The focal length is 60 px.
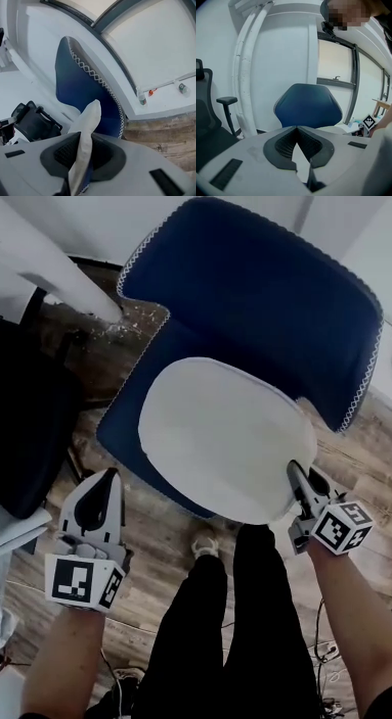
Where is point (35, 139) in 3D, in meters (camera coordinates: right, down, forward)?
(-0.838, 0.574, 0.540)

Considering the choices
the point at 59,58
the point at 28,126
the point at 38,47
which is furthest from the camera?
the point at 28,126

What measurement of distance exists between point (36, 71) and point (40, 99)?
47.3 centimetres

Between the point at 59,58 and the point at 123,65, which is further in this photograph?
the point at 123,65

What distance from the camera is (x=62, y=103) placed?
70.9cm

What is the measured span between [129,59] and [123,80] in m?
0.255

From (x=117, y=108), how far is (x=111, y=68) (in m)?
0.330

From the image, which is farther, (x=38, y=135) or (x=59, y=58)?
(x=38, y=135)

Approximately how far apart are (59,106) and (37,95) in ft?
2.031

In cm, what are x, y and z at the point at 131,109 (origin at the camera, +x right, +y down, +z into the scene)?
(30.5, 10.3, 56.6)

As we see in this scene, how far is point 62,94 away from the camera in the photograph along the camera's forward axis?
381 mm

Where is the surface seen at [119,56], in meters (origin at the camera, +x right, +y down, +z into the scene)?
(0.215, -0.391, 0.575)

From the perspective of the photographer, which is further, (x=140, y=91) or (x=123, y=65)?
(x=123, y=65)

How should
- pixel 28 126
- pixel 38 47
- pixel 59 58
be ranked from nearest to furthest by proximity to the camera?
pixel 59 58 → pixel 38 47 → pixel 28 126

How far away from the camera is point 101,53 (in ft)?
1.383

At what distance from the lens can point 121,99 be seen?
537 millimetres

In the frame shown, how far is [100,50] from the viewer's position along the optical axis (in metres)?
0.427

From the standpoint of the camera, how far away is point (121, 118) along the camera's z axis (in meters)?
0.240

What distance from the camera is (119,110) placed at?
228 mm

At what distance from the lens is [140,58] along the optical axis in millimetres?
532

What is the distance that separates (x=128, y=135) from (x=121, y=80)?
1.645 feet

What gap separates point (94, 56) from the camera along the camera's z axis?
1.203 ft

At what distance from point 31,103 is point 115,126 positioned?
1.134m
